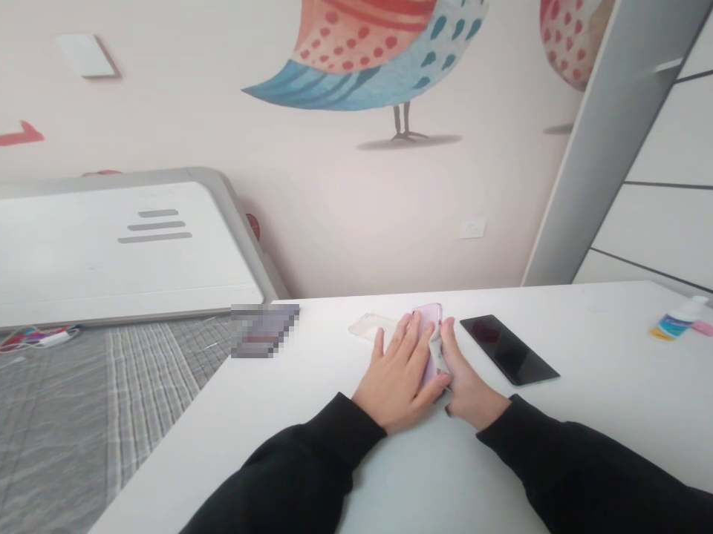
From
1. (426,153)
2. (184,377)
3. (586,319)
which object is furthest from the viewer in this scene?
(426,153)

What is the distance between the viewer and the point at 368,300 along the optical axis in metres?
0.560

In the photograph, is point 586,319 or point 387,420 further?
point 586,319

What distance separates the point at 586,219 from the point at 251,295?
1092 millimetres

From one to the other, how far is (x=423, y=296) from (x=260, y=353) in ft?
1.233

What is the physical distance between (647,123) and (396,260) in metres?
0.775

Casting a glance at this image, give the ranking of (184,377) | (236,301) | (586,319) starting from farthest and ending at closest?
(236,301) → (184,377) → (586,319)

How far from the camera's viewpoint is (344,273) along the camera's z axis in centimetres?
100.3

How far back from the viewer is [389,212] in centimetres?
82.5

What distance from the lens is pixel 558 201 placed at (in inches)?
27.74

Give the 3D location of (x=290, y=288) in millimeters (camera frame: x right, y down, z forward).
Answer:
(-281, 128, 1061)

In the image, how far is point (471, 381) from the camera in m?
0.244

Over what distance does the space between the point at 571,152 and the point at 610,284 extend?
0.509 m

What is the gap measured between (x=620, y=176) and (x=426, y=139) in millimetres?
519

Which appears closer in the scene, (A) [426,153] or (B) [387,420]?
(B) [387,420]

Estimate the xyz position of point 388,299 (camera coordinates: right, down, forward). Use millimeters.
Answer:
(78, 102, 554)

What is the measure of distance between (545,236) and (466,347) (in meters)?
0.713

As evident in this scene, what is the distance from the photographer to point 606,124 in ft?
1.750

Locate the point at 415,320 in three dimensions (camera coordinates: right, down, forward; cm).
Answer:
(8.2, 9.9, 31.4)

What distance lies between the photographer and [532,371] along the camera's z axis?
0.314 meters

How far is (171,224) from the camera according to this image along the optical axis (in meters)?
0.707

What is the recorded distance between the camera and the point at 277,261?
0.964 meters

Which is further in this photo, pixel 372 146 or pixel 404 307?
pixel 372 146
